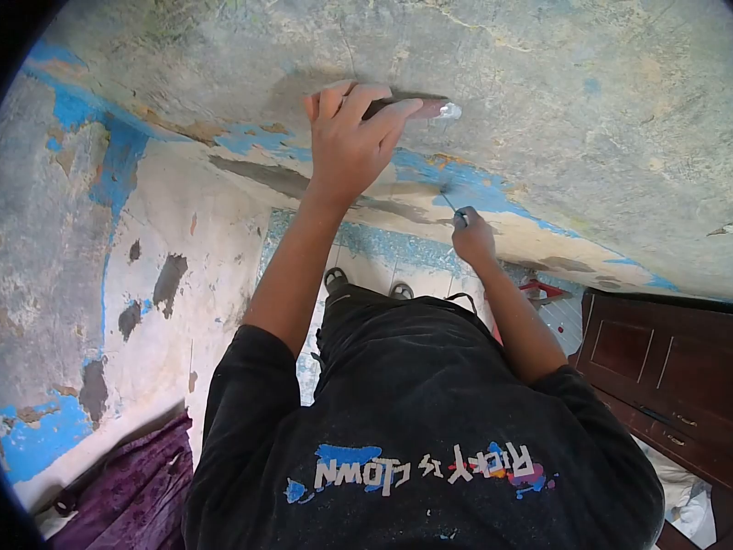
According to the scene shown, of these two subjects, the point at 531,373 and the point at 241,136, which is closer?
the point at 531,373

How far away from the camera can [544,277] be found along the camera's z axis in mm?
1424

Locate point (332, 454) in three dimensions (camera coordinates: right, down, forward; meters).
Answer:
(-0.030, 0.140, 0.188)

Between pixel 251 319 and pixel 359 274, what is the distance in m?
1.158

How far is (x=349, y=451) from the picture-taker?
190mm

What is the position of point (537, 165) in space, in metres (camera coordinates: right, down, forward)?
(0.244, -0.164, 0.334)

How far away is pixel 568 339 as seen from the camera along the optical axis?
97.3 cm

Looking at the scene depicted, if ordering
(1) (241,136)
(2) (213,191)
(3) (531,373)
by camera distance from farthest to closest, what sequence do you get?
1. (2) (213,191)
2. (1) (241,136)
3. (3) (531,373)

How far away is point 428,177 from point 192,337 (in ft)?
3.310

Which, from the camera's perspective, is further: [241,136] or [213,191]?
[213,191]

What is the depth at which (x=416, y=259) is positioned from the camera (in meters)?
1.463

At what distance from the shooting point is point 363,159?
25.5cm

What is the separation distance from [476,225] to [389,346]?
11.26 inches

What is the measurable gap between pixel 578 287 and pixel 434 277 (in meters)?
0.986

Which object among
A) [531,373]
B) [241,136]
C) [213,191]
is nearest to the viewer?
[531,373]

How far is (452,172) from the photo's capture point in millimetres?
467

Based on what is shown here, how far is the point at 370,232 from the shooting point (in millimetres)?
1465

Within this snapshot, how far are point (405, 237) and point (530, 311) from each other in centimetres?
111.8

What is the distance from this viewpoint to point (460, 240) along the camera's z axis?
479 millimetres

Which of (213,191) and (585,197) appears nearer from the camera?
(585,197)

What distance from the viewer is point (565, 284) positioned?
143.3cm

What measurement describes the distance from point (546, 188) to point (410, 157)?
0.793ft

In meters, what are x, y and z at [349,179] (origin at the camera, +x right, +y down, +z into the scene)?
(-0.018, -0.096, 0.274)
